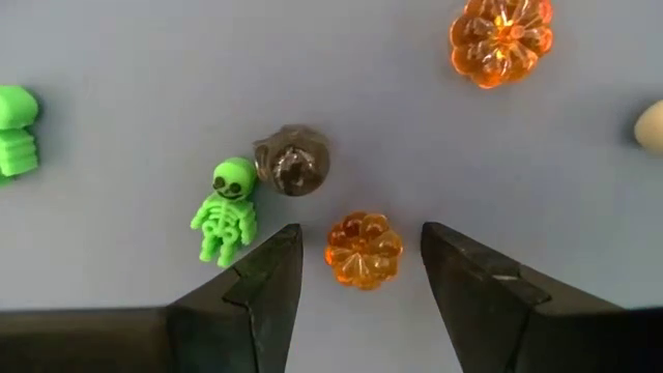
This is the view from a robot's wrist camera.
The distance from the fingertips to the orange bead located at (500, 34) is 6.9 cm.
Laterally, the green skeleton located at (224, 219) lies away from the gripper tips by 4.1 cm left.
